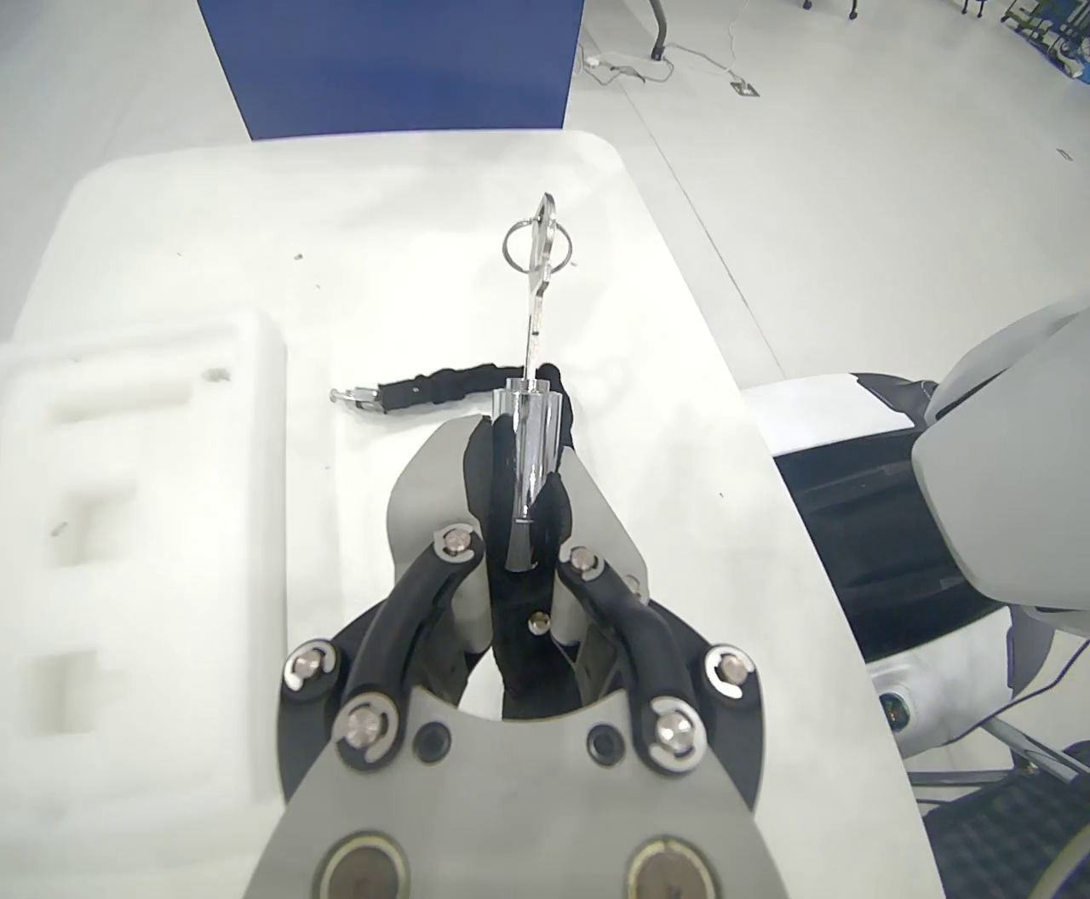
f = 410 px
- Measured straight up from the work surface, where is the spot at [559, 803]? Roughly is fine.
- 21 cm
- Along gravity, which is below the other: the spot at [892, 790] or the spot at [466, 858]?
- the spot at [892, 790]
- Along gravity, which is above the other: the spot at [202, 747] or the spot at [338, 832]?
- the spot at [338, 832]
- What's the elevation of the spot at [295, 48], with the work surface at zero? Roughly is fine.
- 6 cm
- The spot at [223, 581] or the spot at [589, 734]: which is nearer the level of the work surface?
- the spot at [223, 581]
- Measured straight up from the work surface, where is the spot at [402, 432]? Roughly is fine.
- 0 cm
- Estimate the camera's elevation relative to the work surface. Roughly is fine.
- 27 cm
